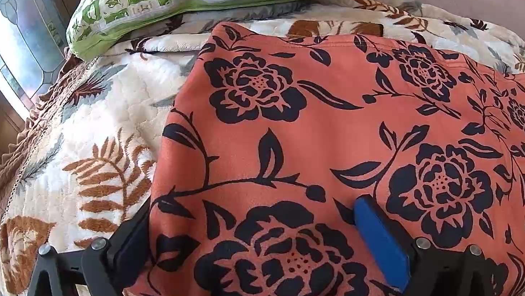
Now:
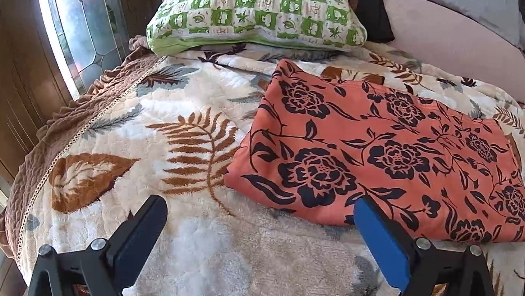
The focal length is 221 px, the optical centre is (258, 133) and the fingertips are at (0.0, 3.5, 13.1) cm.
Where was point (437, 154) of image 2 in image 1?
[496, 157]
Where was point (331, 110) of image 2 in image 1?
[308, 98]
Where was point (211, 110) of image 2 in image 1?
[122, 131]
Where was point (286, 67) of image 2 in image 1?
[225, 34]
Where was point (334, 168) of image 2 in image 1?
[320, 257]
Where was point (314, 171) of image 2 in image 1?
[277, 273]
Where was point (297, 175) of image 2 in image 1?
[239, 280]
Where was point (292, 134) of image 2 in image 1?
[231, 175]
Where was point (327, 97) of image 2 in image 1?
[299, 71]
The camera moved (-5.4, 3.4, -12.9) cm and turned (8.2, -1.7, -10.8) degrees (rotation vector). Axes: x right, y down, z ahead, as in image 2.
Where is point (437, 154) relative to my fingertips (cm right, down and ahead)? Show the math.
Same point in image 1: (496, 157)
Lens distortion: too large to triangulate
Depth ≈ 20.3 cm
Right of the camera ≈ 21.8 cm
Down from the camera ≈ 2.6 cm
From the fingertips = (right, down, depth) − fingertips = (21.8, 2.6, 20.3) − (0.0, 3.5, 13.1) = (21.8, -0.9, 7.2) cm
Is that point where the fingertips would close? no
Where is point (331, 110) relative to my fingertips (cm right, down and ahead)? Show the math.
Same point in image 1: (308, 98)
Lens distortion: small
Without the rotation = (308, 98) rotated by (-8.2, 1.7, 10.8) degrees = (317, 140)
Disparity in y = 140 − 110 = 30 px
Pixels from centre = 140 − 133 = 7 px
Depth = (focal length × move down − pixels from centre × move ahead) ÷ disparity = (221 × 3.4 − 7 × (-12.9)) ÷ 30 = (751.4 − (-90.3)) ÷ 30 = 841.7 ÷ 30 = 28.1 cm
Right of the camera ≈ 9.5 cm
Down from the camera ≈ -2.9 cm
From the fingertips = (right, down, depth) − fingertips = (9.5, -2.9, 28.1) − (0.0, 3.5, 13.1) = (9.5, -6.4, 15.0) cm
Is that point where the fingertips would close? no
